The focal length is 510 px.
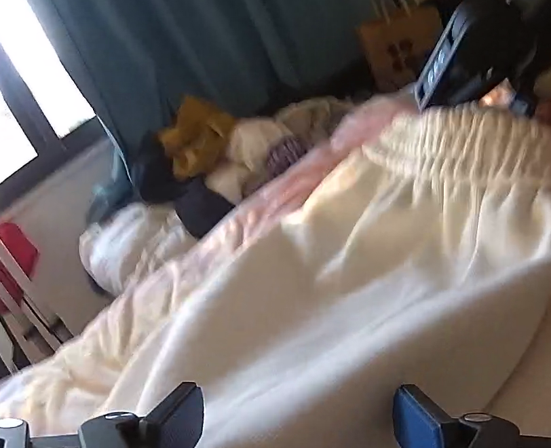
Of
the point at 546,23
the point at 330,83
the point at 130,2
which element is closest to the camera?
the point at 546,23

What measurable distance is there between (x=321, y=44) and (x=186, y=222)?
1.060 meters

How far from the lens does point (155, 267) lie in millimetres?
1075

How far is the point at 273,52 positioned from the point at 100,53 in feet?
2.069

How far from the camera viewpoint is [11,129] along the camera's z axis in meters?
1.641

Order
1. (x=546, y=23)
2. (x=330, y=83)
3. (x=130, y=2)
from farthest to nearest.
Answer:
(x=330, y=83)
(x=130, y=2)
(x=546, y=23)

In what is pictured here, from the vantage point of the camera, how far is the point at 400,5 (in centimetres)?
170.1

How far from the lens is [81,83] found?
1.393 metres

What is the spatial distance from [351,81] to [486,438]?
1.866m

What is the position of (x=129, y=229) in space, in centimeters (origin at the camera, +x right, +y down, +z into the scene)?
(-36.4, 0.9, 123.3)

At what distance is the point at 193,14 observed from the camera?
165.2cm

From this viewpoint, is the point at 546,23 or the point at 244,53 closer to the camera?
the point at 546,23

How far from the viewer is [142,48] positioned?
1.520m

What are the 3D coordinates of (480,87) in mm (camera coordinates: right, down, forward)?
(111, -77, 256)

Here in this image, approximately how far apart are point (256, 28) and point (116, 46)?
0.526 meters

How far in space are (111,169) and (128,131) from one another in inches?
7.89

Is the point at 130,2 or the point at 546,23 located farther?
the point at 130,2

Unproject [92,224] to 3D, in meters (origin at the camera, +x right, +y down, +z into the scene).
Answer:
(-0.525, -0.005, 1.400)

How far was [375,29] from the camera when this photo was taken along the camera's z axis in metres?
1.713

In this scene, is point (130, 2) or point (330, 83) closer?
point (130, 2)

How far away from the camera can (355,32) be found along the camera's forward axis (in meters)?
1.926

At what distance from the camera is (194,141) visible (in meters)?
1.317

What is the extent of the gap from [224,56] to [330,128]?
631mm
